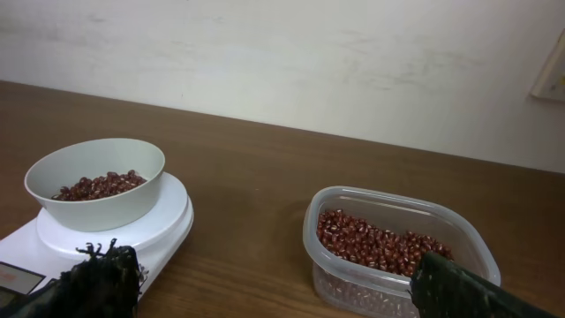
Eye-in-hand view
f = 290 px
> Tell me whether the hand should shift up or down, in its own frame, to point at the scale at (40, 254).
Down.
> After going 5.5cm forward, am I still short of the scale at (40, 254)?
Yep.
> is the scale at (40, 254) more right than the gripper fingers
Nope.
